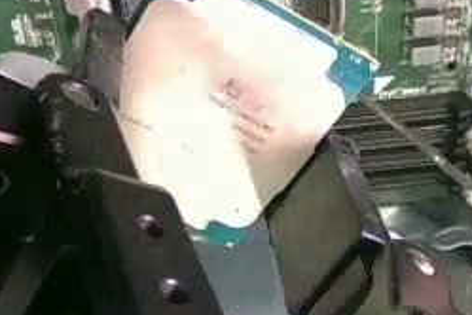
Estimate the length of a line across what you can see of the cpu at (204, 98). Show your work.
Physical size ~ 4.2 cm
Endpoints: (124, 54), (308, 156)
Size in the image = sqrt((308 - 124)**2 + (156 - 54)**2) = 210 px
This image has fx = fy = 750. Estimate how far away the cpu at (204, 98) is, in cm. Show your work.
Depth = focal length * physical size / size in the image = 750 * 4.2 / 210 = 15.0 cm
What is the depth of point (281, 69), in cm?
13.9
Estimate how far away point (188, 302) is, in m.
0.08
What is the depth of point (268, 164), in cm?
15.0
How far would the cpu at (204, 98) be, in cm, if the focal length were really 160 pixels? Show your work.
Depth = focal length * physical size / size in the image = 160 * 4.2 / 210 = 3.2 cm
